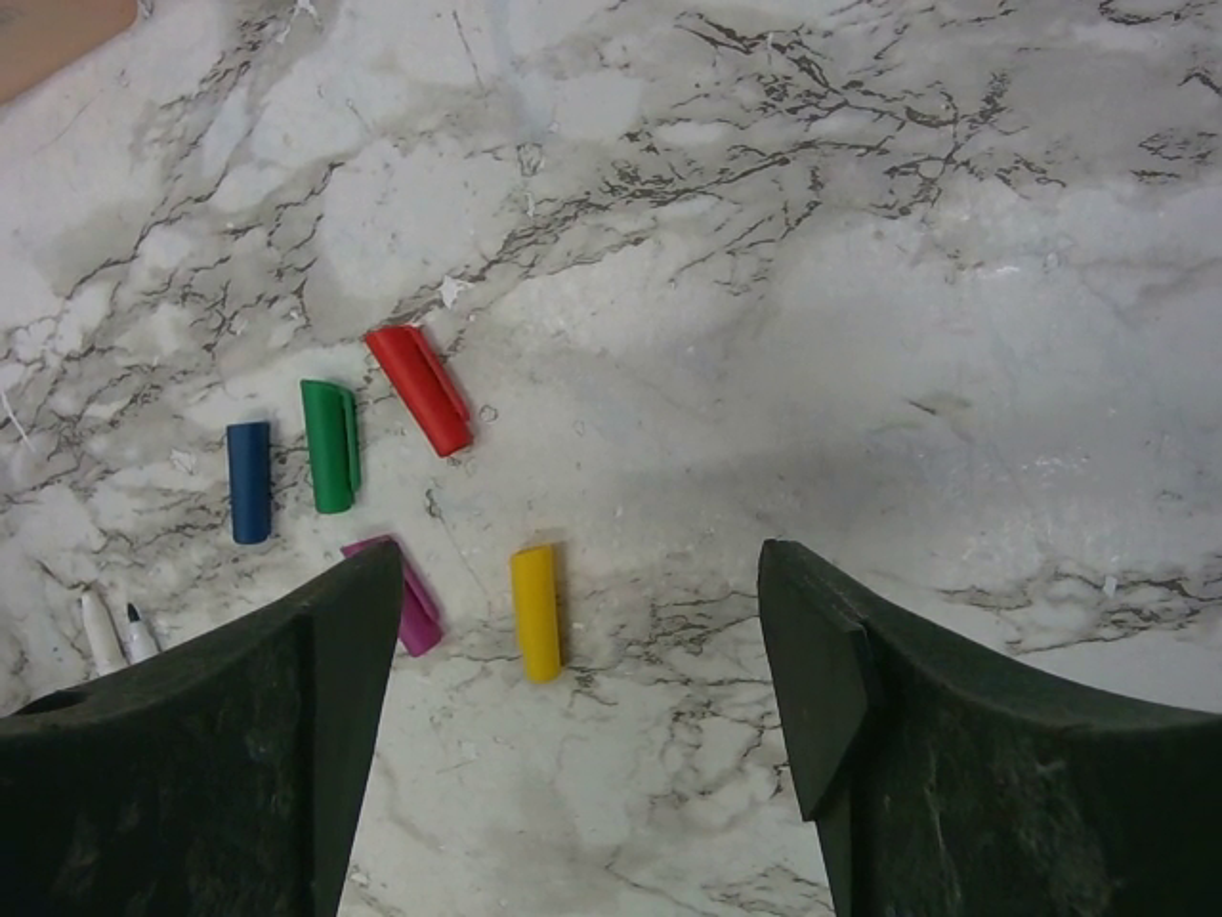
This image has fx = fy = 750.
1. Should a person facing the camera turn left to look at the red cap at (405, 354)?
no
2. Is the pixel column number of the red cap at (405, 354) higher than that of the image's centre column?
no
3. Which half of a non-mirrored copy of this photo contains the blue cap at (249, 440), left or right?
left
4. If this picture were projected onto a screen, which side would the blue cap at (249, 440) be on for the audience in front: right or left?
left
